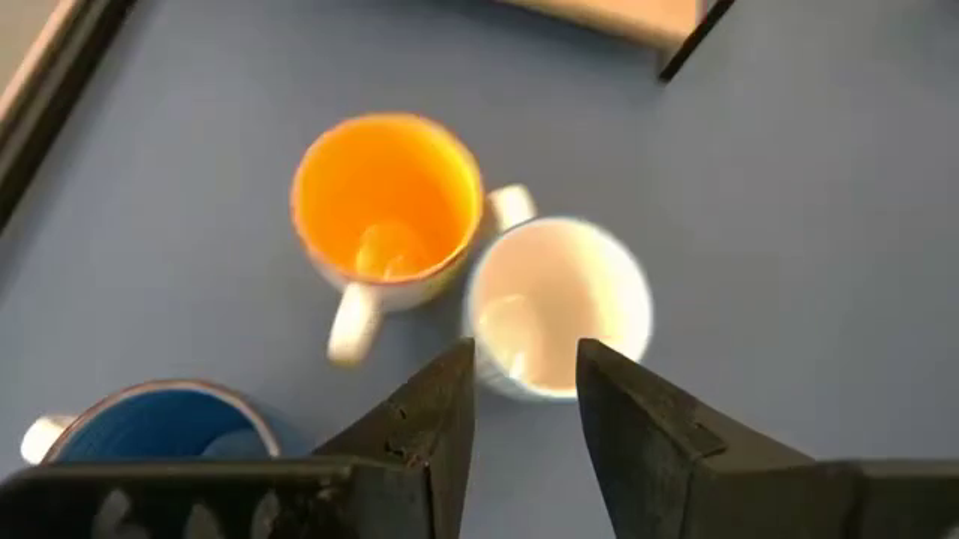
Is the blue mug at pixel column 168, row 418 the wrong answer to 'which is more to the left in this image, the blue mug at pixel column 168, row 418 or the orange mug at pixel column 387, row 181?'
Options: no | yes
no

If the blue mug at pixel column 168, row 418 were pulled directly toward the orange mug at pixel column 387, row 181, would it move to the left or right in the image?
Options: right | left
right

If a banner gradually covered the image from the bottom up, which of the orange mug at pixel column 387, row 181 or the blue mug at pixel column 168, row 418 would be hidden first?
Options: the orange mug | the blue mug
the blue mug

